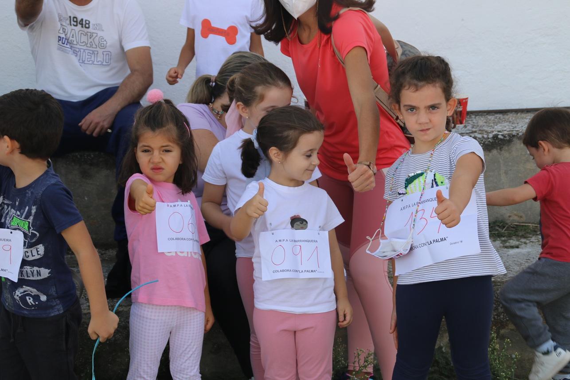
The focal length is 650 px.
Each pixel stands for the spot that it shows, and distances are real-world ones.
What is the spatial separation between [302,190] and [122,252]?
1.08m

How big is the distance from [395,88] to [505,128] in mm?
2022

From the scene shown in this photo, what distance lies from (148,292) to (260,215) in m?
0.57

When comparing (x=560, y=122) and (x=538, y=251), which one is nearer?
(x=560, y=122)

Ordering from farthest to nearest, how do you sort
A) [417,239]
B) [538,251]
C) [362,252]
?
[538,251] > [362,252] > [417,239]

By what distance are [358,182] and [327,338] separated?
66 centimetres

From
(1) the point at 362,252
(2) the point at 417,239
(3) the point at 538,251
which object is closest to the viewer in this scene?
(2) the point at 417,239

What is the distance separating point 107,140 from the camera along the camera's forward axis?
372 centimetres

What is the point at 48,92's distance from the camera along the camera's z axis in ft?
12.6

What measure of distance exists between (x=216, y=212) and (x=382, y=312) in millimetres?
849

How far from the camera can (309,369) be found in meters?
2.62

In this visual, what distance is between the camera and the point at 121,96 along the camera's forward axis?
146 inches

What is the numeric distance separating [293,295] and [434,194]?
2.27 ft

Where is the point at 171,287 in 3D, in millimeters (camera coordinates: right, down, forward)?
(-460, 395, 2615)

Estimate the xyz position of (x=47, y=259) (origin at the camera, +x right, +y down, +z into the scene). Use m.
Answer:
(-0.90, 0.26, 2.45)

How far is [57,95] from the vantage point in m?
3.82

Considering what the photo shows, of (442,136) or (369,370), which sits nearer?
(442,136)

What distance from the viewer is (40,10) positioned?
3.74 metres

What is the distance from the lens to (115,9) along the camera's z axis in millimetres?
3893

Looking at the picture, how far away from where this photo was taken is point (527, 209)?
168 inches

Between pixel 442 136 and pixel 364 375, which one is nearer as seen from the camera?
pixel 442 136

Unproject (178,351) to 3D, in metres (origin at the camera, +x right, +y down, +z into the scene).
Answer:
(-0.44, 0.67, 2.67)

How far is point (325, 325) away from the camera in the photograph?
2.61m
